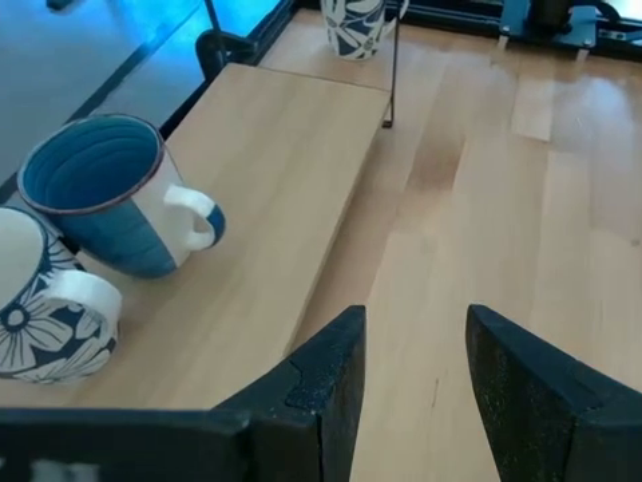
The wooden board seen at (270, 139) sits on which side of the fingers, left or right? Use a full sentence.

The lateral correction needed for the wooden board seen at (270, 139) is to the left.

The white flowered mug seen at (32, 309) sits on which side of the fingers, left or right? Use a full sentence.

The lateral correction needed for the white flowered mug seen at (32, 309) is to the left.

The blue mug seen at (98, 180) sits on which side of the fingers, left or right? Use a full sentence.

The lateral correction needed for the blue mug seen at (98, 180) is to the left.

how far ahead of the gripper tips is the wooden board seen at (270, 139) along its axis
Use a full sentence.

To be level with the wooden board seen at (270, 139), the gripper must still advance 34.1 cm.

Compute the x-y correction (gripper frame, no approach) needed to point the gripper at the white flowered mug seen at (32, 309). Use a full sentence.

In the tool frame, pointing the fingers straight at the white flowered mug seen at (32, 309) calls for a shift of 18.9 cm to the left and 5.3 cm down.

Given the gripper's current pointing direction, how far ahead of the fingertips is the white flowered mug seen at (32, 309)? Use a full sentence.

In the gripper's forward direction, the gap from the tips to the white flowered mug seen at (32, 309) measures 10.2 cm.

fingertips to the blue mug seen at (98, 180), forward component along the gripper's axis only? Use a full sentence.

The along-axis distance from the fingertips to the blue mug seen at (98, 180) works out to 20.9 cm.

